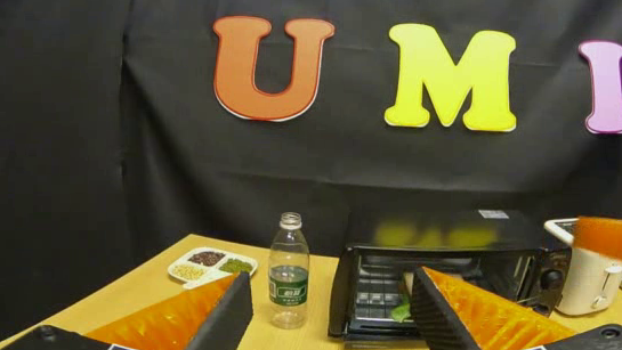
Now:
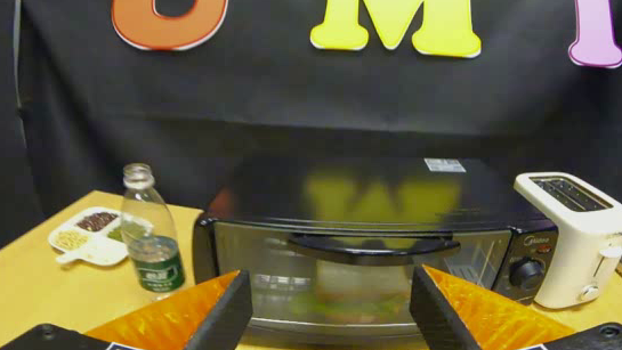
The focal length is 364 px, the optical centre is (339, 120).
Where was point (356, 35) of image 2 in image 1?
[420, 115]
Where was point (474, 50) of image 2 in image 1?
[511, 126]
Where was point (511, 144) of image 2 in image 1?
[541, 197]
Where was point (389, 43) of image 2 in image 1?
[445, 122]
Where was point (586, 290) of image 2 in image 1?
[597, 299]
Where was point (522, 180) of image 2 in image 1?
[549, 224]
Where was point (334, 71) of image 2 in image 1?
[403, 142]
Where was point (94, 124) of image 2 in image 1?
[192, 177]
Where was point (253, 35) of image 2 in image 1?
[338, 113]
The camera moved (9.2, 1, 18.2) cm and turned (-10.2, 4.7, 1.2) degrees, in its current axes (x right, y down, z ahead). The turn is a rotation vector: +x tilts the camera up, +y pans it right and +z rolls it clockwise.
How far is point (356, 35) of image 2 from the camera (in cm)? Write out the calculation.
In image 1: (420, 115)
Lens distortion: too large to triangulate
Estimated depth ≈ 66.8 cm
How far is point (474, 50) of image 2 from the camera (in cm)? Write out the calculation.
In image 1: (511, 126)
Lens distortion: too large to triangulate
Estimated depth ≈ 67.1 cm
